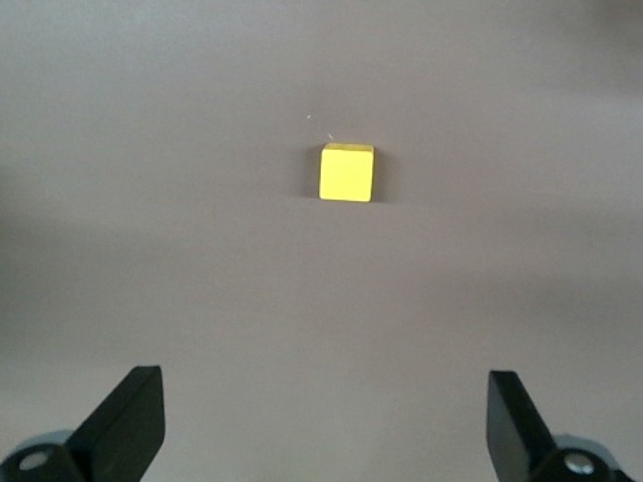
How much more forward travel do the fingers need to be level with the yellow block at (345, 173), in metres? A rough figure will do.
Roughly 0.37 m.
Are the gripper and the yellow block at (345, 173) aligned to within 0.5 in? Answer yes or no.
No.
